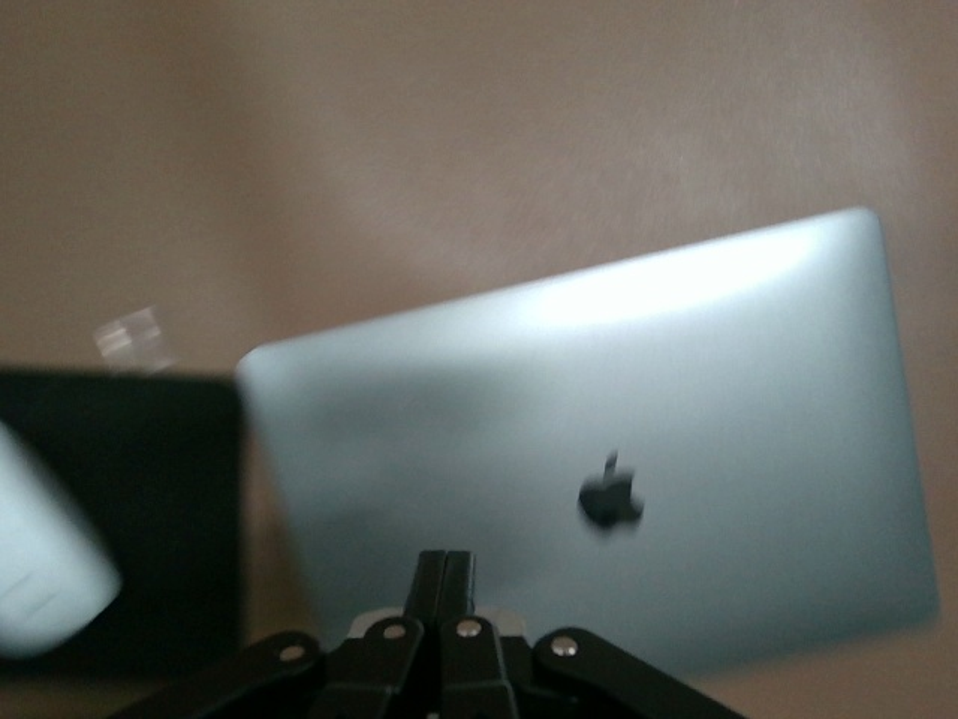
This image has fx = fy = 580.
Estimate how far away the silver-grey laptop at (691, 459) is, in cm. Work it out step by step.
Physical size: about 30.2 cm
Edge pixels: (296, 550), (908, 410)
Size in the image = sqrt((908 - 296)^2 + (550 - 410)^2) = 628 px
Depth = focal length * physical size / size in the image = 580 * 30.2 / 628 = 27.9 cm
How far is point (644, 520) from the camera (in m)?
0.28
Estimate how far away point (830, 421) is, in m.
0.28
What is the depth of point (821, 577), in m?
0.28
